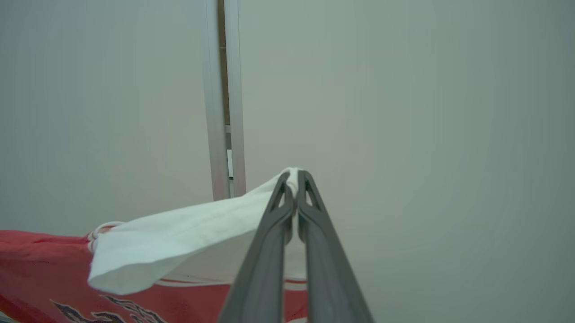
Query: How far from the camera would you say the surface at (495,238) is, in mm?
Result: 488 mm
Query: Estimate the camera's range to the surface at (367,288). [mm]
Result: 526 mm
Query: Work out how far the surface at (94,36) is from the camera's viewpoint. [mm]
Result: 503 mm
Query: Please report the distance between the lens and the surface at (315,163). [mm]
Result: 497 mm
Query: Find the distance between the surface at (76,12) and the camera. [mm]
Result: 497 mm
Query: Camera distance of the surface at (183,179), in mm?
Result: 531 mm
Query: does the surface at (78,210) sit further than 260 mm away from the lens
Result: yes
